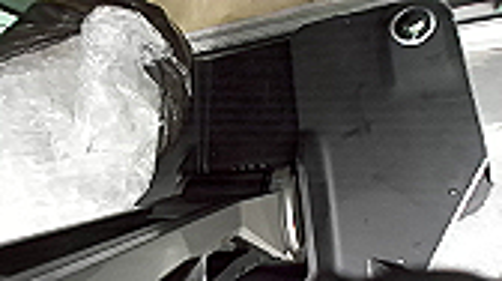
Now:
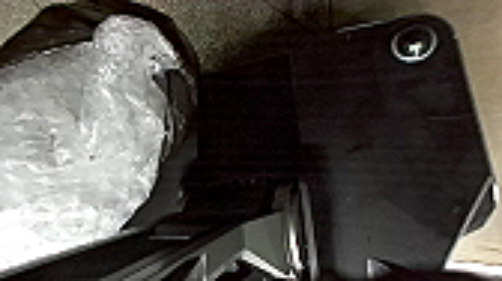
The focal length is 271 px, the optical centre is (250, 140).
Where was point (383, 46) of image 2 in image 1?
[382, 29]
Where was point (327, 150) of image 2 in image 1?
[324, 134]
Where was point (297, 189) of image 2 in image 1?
[294, 171]
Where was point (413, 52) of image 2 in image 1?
[411, 34]
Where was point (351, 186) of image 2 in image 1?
[348, 169]
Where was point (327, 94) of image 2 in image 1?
[325, 78]
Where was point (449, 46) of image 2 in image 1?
[448, 27]
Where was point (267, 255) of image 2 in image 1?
[264, 234]
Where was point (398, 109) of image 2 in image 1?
[396, 92]
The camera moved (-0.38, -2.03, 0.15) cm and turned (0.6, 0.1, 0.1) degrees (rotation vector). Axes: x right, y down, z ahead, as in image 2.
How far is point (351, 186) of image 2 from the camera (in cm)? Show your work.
Match in image 1: (348, 169)
Lens distortion: small
Without the rotation = (348, 169) rotated by (-0.6, -0.1, -0.1) degrees = (348, 172)
Disparity in y = 172 - 186 = -14 px
Pixels from centre = 172 - 140 = 32 px
Depth = (focal length × move down - pixels from centre × move ahead) / disparity = (271 × (-2.03) - 32 × 0.15) / (-14) = (-550.13 - 4.8) / (-14) = -554.93 / (-14) = 39.6 cm
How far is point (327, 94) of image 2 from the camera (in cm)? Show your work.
Match in image 1: (325, 78)
Lens distortion: small
Without the rotation = (325, 78) rotated by (-0.6, -0.1, -0.1) degrees = (324, 81)
Disparity in y = 81 - 94 = -13 px
Pixels from centre = 81 - 140 = -59 px
Depth = (focal length × move down - pixels from centre × move ahead) / disparity = (271 × (-2.03) - (-59) × 0.15) / (-13) = (-550.13 - (-8.85)) / (-13) = -541.28 / (-13) = 41.6 cm
